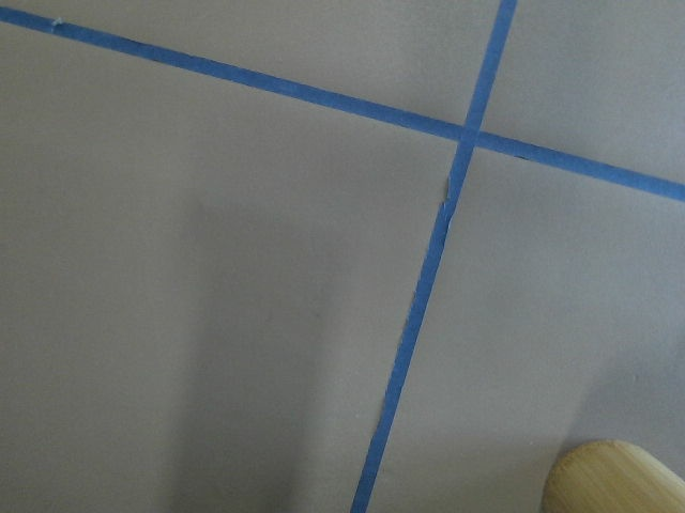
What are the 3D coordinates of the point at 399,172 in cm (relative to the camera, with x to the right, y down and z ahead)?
(3.6, -5.3, 31.9)

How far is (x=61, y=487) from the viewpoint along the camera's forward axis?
13.54 inches

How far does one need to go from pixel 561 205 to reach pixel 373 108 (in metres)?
0.135

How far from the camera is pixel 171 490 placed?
33.9cm

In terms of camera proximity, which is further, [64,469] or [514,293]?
[64,469]

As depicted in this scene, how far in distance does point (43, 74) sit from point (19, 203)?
0.292 feet

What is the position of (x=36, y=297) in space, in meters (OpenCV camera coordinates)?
(-0.211, 0.029, 0.340)

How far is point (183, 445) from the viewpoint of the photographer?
0.337 metres

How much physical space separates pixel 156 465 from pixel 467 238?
260 millimetres

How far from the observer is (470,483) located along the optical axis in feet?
1.067

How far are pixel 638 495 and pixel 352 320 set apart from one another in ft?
0.596

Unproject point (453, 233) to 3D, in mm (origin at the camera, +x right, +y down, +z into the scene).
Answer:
(71, -14, 319)

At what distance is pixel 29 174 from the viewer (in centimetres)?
33.6

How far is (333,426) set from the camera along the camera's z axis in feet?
1.082

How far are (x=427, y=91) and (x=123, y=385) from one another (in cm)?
28.2

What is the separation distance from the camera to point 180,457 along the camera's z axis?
1.107ft

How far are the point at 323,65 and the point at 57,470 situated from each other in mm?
332

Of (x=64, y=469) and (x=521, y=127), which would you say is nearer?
(x=521, y=127)

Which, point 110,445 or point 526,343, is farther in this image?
point 110,445

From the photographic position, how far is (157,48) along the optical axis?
0.326m

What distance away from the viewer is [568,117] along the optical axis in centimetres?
31.1
